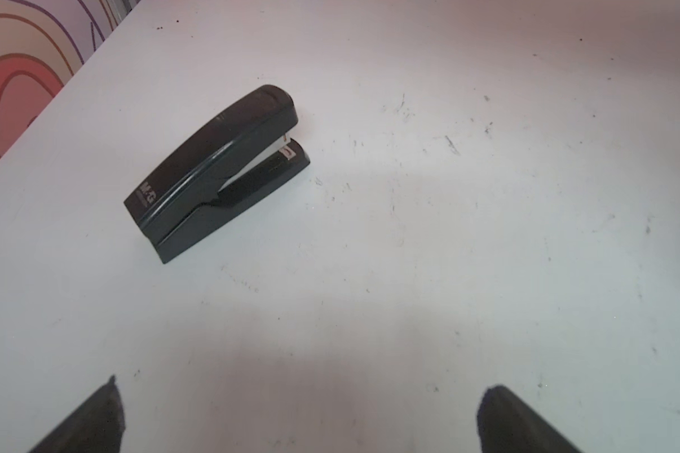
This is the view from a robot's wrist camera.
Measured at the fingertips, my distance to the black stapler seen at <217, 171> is 12.1 cm.
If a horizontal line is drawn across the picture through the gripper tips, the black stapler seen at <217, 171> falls above it.
